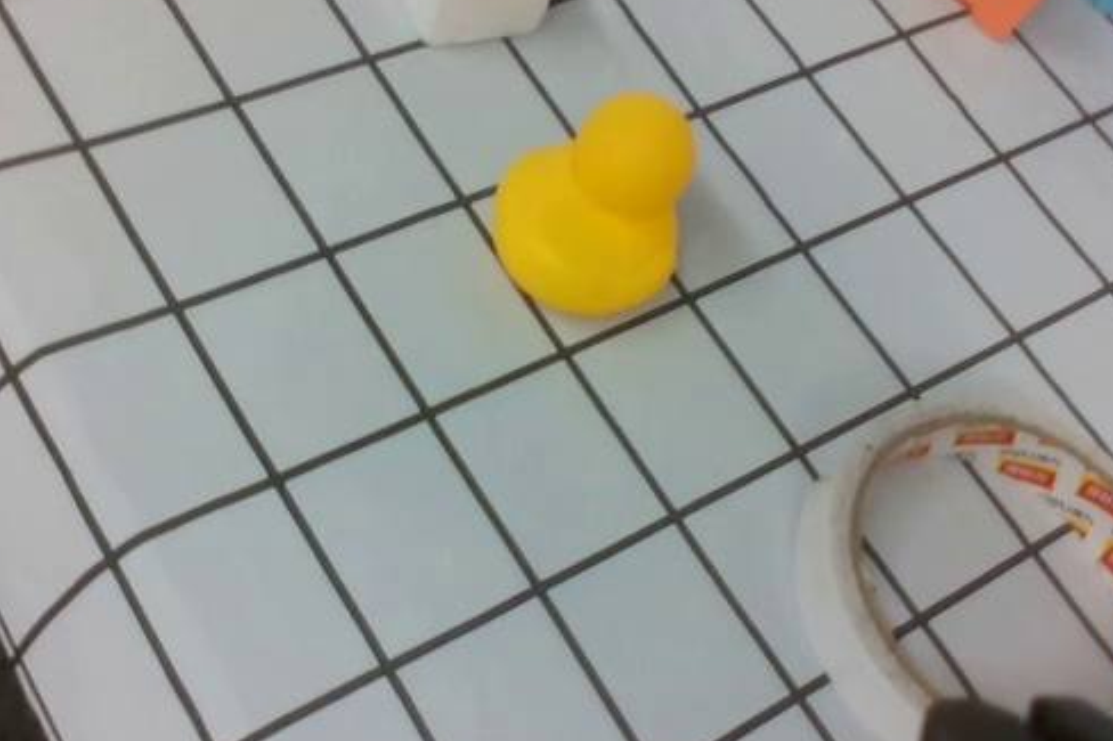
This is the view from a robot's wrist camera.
To fit around the yellow duck at (587, 229), the fingers should spread 52 millimetres.
The distance from the camera to the yellow duck at (587, 229) is 329 millimetres.
